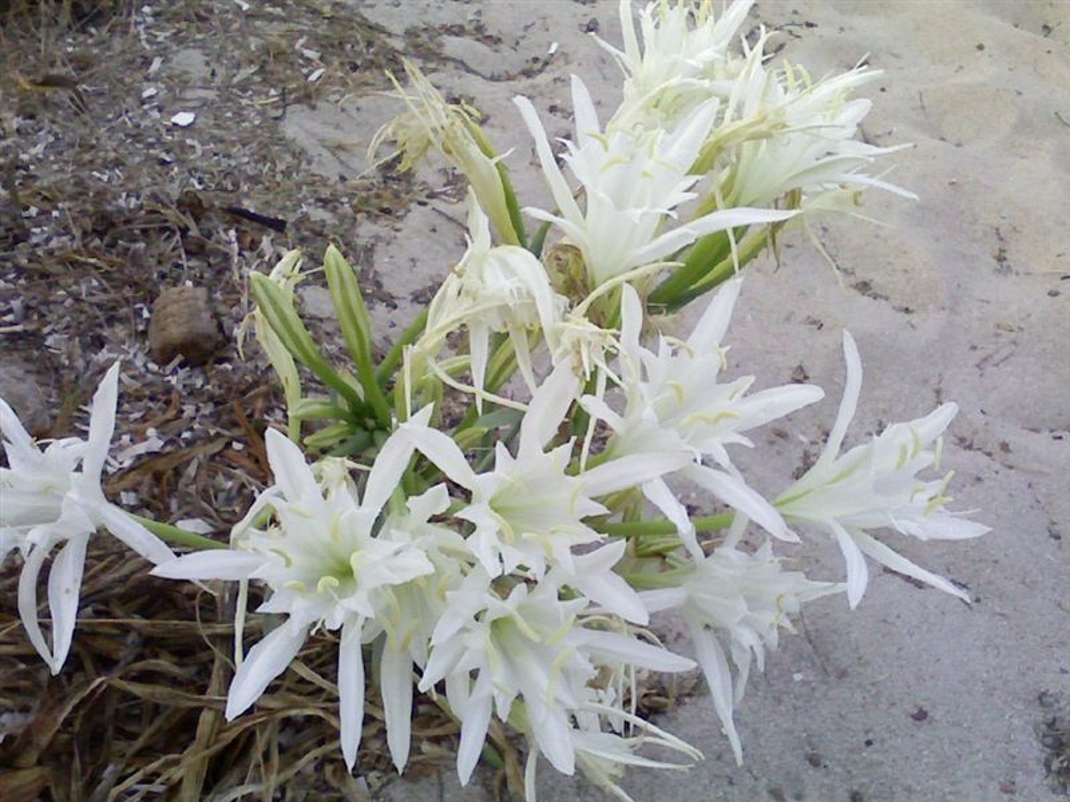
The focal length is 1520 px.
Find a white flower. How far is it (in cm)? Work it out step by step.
Pixel: (328, 579)
Endpoints: (296, 445), (349, 766)
Size in pixels = sqrt((349 - 296)**2 + (766 - 445)**2) = 325 px
Physical size ~ 13.0 cm
Distance from the camera = focal length * physical size / size in pixels = 1520 * 13.0 / 325 = 60.8 cm
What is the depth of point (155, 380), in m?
0.972
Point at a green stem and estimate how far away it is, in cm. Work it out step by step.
Pixel: (665, 525)
Endpoints: (595, 528), (733, 519)
Size in pixels = sqrt((733 - 595)**2 + (528 - 519)**2) = 138 px
Physical size ~ 6.1 cm
Distance from the camera = focal length * physical size / size in pixels = 1520 * 6.1 / 138 = 67.2 cm
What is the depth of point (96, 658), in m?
0.792
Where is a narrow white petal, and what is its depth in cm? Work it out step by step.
Pixel: (351, 690)
Endpoints: (351, 619), (351, 770)
Size in pixels = 770 - 619 = 151 px
Physical size ~ 6.1 cm
Distance from the camera = focal length * physical size / size in pixels = 1520 * 6.1 / 151 = 61.4 cm
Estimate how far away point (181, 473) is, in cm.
90.4
